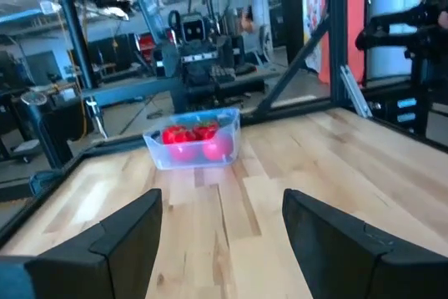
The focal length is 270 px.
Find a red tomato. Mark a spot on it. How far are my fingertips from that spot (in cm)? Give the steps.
Where the fingertips would meet: at (224, 200), depth ~ 11.0 cm
Red tomato: at (183, 151), depth ~ 55.6 cm
Ahead = object depth - fingertip depth = 55.6 - 11.0 = 44.6 cm
Right of the fingertips ~ -4.3 cm
Down from the fingertips ~ -2.3 cm
Distance = sqrt(ahead**2 + right**2 + down**2) = sqrt(44.6**2 + (-4.3)**2 + (-2.3)**2) = 44.9 cm
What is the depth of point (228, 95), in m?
1.091
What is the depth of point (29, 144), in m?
3.869
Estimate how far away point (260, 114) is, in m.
0.737
